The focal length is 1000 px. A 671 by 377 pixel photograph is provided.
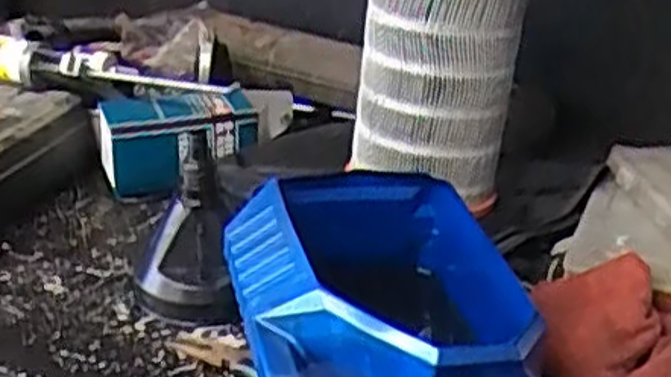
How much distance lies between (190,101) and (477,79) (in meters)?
0.35

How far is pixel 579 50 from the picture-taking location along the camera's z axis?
1.24m

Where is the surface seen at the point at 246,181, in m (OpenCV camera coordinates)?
(-0.094, -0.007, 1.052)

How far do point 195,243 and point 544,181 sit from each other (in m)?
0.43

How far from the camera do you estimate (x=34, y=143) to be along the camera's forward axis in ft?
3.44

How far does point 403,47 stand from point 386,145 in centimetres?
9.9

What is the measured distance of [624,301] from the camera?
2.855ft

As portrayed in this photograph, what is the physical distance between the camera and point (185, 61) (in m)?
1.27

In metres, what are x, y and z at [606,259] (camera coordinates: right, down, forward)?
(0.245, 0.065, 0.938)

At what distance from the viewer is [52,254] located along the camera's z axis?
99.2 centimetres

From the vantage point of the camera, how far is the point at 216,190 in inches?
35.02

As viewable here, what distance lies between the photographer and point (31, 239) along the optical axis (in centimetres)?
102.3

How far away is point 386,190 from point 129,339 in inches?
10.33

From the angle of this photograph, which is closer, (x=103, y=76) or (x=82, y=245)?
(x=82, y=245)

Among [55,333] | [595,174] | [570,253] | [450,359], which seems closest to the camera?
[450,359]

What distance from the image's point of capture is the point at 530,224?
41.48 inches

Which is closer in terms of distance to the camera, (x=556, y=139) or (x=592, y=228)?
(x=592, y=228)

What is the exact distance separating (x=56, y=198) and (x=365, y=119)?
0.35 m

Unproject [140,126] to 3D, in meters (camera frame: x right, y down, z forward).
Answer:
(-0.225, -0.072, 1.142)

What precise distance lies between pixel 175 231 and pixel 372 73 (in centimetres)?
27.9

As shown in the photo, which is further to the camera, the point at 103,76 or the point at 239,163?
the point at 103,76

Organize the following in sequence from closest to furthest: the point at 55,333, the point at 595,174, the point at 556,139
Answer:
the point at 55,333 → the point at 595,174 → the point at 556,139

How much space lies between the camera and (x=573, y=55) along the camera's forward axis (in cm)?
123.6
